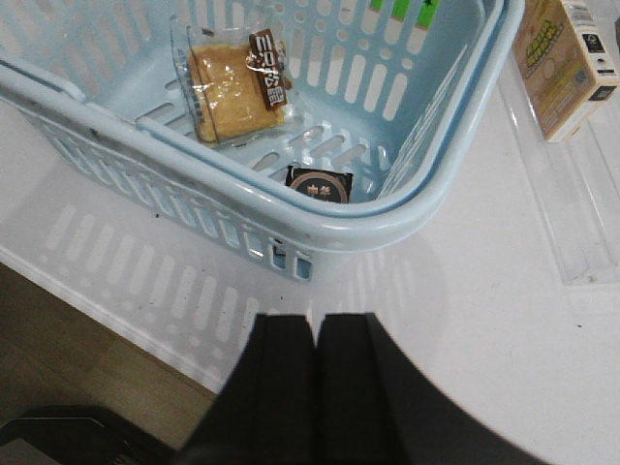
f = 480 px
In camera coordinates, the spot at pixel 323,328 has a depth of 0.108 meters.
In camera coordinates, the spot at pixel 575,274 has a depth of 0.410 meters.
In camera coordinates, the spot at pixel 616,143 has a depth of 0.474 meters.
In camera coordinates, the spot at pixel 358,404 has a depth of 0.081 meters.
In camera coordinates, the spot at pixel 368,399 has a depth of 0.083 meters.
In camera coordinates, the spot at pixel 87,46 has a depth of 0.386 meters.
